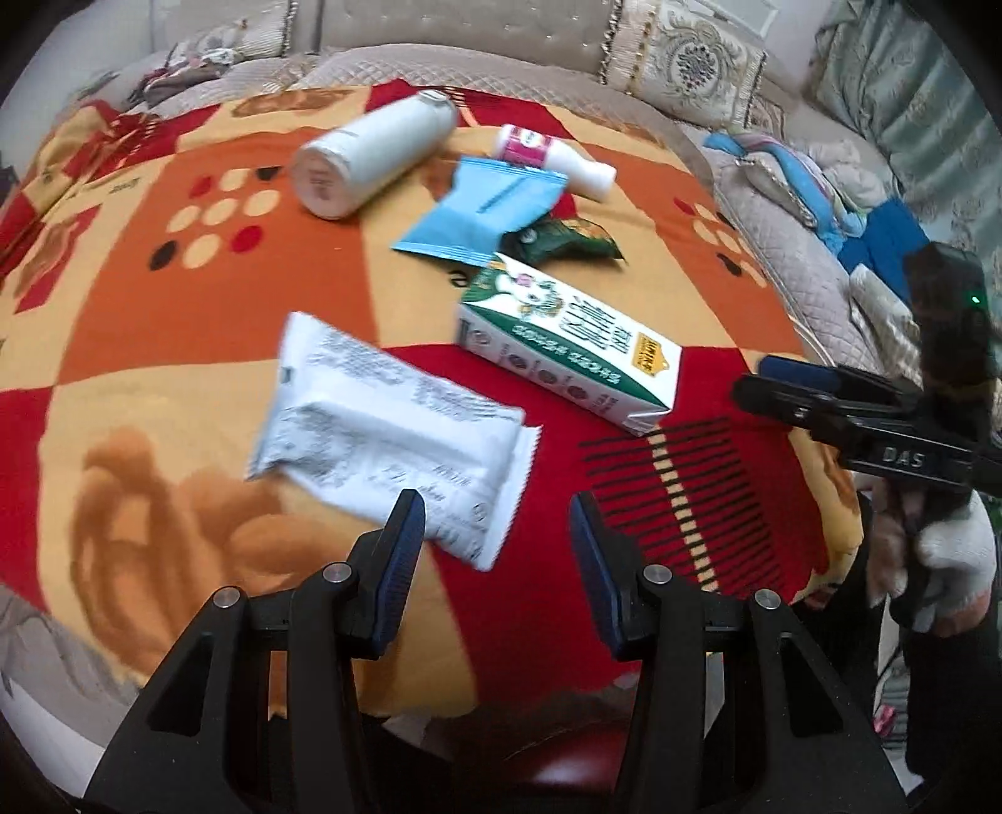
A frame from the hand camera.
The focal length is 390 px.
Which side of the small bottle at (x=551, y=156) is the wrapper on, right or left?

Left.

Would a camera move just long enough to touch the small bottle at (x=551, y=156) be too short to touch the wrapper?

No.

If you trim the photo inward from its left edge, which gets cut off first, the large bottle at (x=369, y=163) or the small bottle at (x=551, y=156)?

The large bottle.

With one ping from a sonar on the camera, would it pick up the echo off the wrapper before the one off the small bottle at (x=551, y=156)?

Yes.

